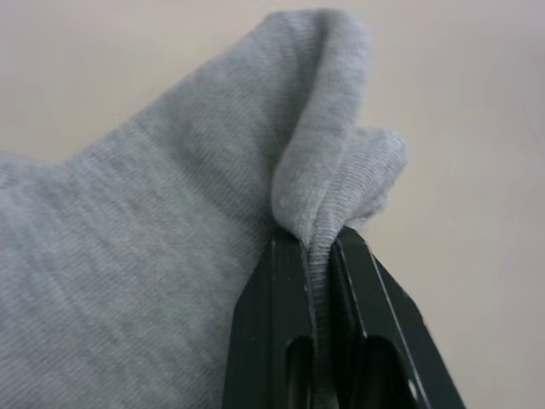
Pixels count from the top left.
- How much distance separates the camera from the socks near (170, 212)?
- The depth is 87 millimeters.
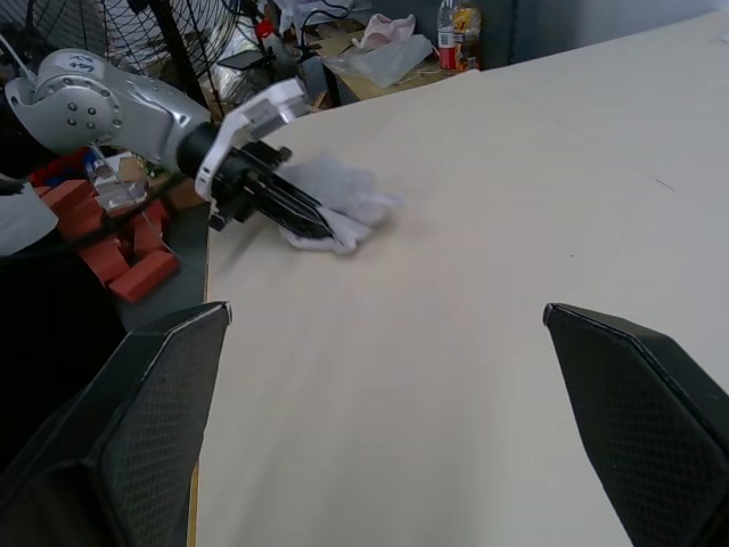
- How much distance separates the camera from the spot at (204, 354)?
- The depth is 87 millimeters.
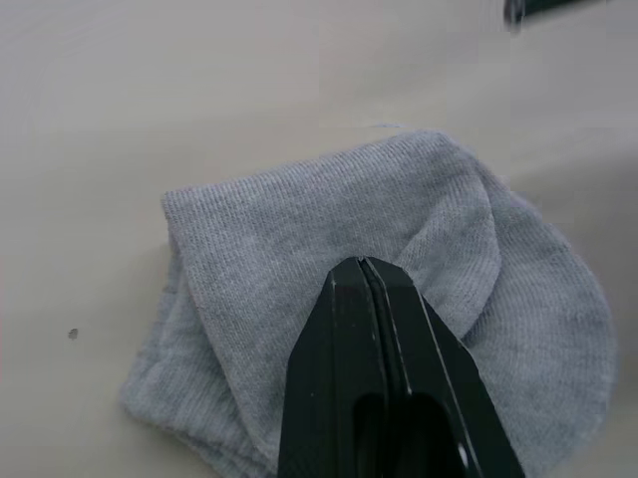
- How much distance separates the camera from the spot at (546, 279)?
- The depth is 99 millimeters.
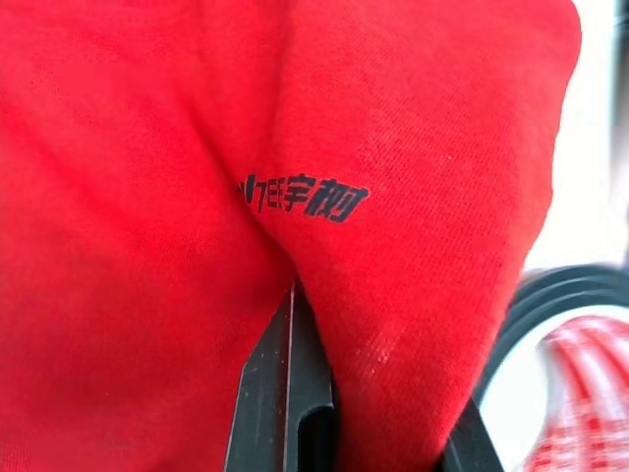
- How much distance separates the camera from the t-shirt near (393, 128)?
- The depth is 71 millimeters.
